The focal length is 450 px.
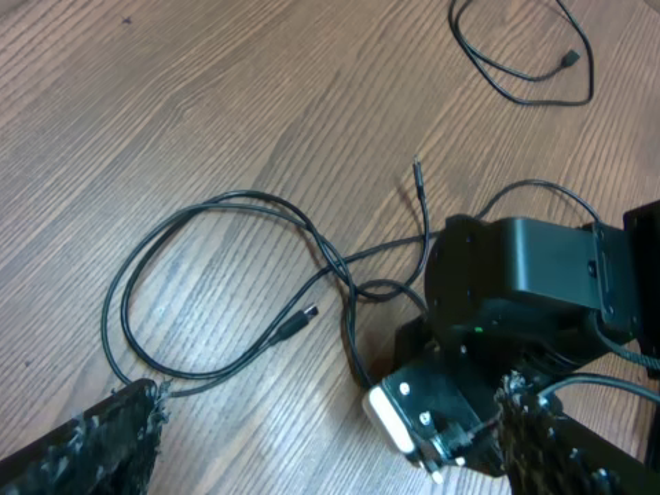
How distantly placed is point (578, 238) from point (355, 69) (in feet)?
1.170

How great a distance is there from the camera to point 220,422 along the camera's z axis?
0.348 metres

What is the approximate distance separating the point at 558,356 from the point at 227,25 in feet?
1.423

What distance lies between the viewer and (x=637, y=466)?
0.200 ft

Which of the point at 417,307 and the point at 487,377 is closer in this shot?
the point at 487,377

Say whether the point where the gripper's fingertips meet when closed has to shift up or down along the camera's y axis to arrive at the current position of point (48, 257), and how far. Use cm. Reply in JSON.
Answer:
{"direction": "up", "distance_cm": 2.6}

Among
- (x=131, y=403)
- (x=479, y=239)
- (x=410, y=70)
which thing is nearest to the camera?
(x=131, y=403)

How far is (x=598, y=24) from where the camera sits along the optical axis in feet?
2.148

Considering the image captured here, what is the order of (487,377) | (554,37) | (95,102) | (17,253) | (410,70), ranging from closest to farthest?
(487,377) < (17,253) < (95,102) < (410,70) < (554,37)

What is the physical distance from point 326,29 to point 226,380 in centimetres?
38.7

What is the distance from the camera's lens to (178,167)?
0.402 metres

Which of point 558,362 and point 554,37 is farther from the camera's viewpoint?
point 554,37

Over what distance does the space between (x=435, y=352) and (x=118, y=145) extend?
316mm

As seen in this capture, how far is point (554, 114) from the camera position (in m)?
0.567

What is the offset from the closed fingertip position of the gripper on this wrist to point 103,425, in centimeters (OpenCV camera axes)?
(-3.7, -0.5, -2.2)

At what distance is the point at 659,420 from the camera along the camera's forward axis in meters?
0.459

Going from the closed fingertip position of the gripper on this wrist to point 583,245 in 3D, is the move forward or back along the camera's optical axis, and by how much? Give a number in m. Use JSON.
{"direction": "forward", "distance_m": 0.114}

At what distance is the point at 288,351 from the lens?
0.380 m

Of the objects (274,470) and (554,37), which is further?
(554,37)

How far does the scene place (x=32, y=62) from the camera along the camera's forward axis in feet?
1.293

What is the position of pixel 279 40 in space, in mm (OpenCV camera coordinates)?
(-53, -221, 477)

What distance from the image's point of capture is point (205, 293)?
0.375 metres

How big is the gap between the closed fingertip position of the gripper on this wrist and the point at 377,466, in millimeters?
317

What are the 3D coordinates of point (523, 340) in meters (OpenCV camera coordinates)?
(0.106, 0.051, 0.242)

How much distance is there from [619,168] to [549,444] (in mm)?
617

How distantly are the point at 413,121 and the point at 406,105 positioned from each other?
0.84 inches

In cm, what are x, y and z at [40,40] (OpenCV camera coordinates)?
(-26.0, -18.6, 40.3)
